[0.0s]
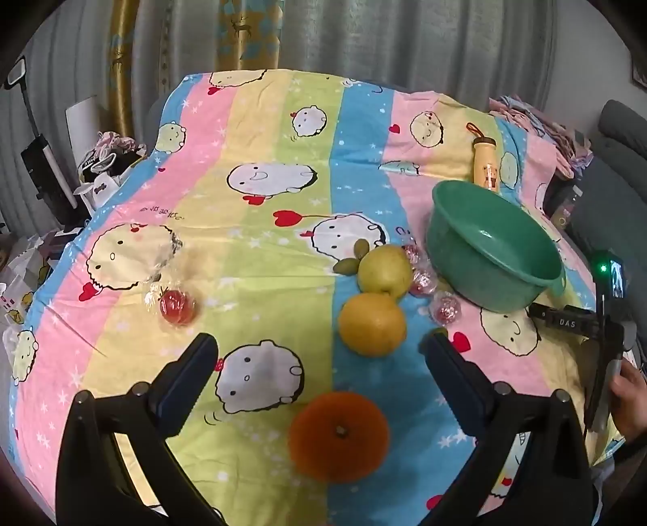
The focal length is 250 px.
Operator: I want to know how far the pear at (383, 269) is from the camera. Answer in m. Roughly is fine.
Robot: 0.22 meters
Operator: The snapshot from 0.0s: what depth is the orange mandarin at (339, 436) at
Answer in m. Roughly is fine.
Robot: 0.11 meters
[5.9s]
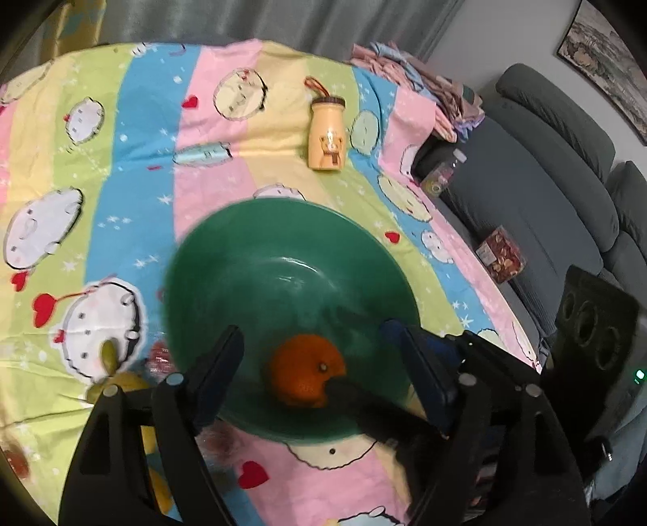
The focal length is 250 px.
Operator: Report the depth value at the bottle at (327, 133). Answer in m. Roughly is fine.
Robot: 0.39 meters
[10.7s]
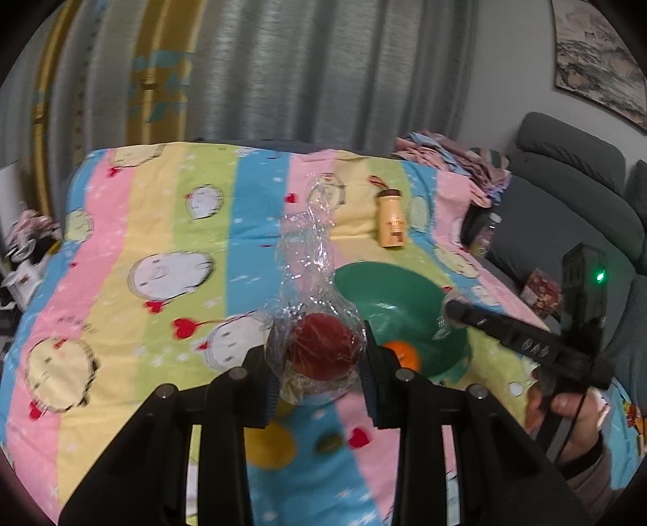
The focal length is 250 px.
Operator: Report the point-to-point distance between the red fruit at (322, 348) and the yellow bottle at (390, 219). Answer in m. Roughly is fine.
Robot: 0.51 meters
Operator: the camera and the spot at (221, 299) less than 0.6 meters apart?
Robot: Yep
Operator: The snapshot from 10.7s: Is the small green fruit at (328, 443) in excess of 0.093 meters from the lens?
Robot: Yep
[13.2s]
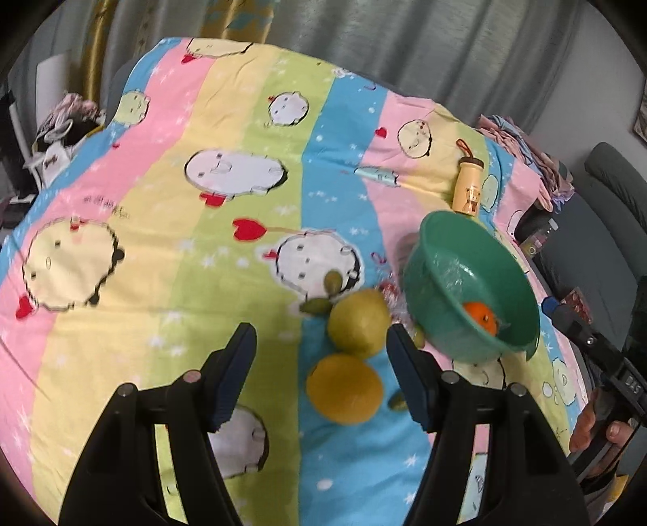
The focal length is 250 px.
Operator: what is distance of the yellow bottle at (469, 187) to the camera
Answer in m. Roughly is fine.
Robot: 0.48 meters
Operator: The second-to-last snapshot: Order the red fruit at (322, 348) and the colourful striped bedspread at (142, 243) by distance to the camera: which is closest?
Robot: The red fruit
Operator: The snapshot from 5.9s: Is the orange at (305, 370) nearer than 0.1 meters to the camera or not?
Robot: Nope
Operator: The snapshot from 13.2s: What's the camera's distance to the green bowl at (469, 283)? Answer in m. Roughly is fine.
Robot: 0.33 meters
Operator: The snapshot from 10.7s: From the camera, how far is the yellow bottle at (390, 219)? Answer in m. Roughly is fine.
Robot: 0.57 meters
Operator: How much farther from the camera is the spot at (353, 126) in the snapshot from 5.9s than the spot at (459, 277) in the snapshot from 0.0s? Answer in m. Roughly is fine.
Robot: 0.23 meters
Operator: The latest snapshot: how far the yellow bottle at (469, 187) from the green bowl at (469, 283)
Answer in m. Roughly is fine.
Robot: 0.27 meters
